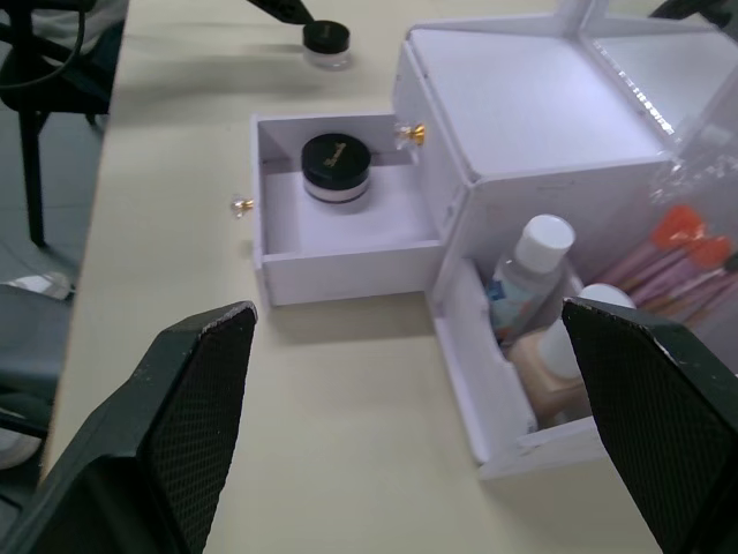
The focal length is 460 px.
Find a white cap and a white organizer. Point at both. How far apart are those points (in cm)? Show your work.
White cap: at (547, 239), depth: about 21.4 cm
White organizer: at (532, 109), depth: about 27.1 cm
Gap across the image: about 8.3 cm
Depth gap = 27.1 - 21.4 = 5.7 cm
Distance = sqrt(gap across the image^2 + depth gap^2) = sqrt(8.3^2 + 5.7^2) = 10.1 cm
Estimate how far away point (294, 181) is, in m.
0.367
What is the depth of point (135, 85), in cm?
44.1
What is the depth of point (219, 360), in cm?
7.9
